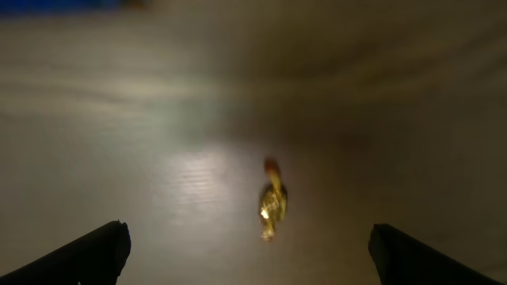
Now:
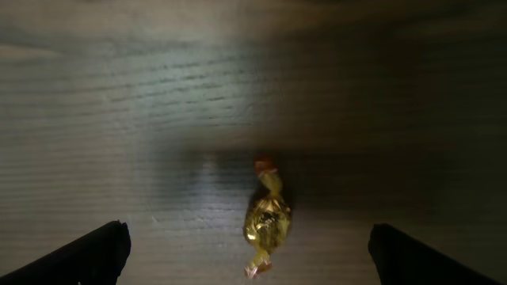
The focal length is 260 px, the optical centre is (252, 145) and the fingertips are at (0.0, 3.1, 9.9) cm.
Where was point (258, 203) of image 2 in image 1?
[266, 192]
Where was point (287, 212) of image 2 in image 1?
[284, 197]
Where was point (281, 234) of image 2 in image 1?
[282, 212]
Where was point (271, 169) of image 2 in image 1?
[272, 169]
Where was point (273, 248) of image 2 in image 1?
[277, 221]
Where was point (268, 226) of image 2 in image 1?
[274, 206]
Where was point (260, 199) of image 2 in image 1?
[267, 190]
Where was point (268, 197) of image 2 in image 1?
[272, 188]
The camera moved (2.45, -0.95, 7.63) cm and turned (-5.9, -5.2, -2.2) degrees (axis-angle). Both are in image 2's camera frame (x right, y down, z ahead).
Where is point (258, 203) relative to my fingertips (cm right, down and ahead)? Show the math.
Same point in image 1: (266, 192)
Lens distortion: small
With the camera's turn undone = (266, 192) rotated by (5.9, 5.2, 2.2) degrees = (288, 166)
Disparity in y = 166 - 203 = -37 px
Pixels from centre = 166 - 145 = 21 px
Depth = (focal length * move down - pixels from centre * move ahead) / disparity = (260 * (-0.95) - 21 * 7.63) / (-37) = (-247 - 160.23) / (-37) = -407.23 / (-37) = 11.0 cm
Right of the camera = (x - centre x) * depth / focal length = (258 - 252) * 11.0 / 260 = 0.3 cm
Down from the camera = (y - centre y) * depth / focal length = (203 - 145) * 11.0 / 260 = 2.5 cm
From the fingertips = (right, down, depth) - fingertips = (0.3, 2.5, 11.0) - (0.0, 3.1, 9.9) = (0.3, -0.6, 1.1) cm
If I closed now, would that point be between the fingertips? maybe
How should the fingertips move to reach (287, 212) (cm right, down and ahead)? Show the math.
Same point in image 1: (284, 197)
Lens distortion: small
With the camera's turn undone = (284, 197) rotated by (5.9, 5.2, 2.2) degrees = (306, 172)
Disparity in y = 172 - 212 = -40 px
Pixels from centre = 172 - 145 = 27 px
Depth = (focal length * move down - pixels from centre * move ahead) / disparity = (260 * (-0.95) - 27 * 7.63) / (-40) = (-247 - 206.01) / (-40) = -453.01 / (-40) = 11.3 cm
Right of the camera = (x - centre x) * depth / focal length = (287 - 252) * 11.3 / 260 = 1.5 cm
Down from the camera = (y - centre y) * depth / focal length = (212 - 145) * 11.3 / 260 = 2.9 cm
From the fingertips = (right, down, depth) - fingertips = (1.5, 2.9, 11.3) - (0.0, 3.1, 9.9) = (1.5, -0.2, 1.4) cm
If I closed now, would that point be between the fingertips? maybe
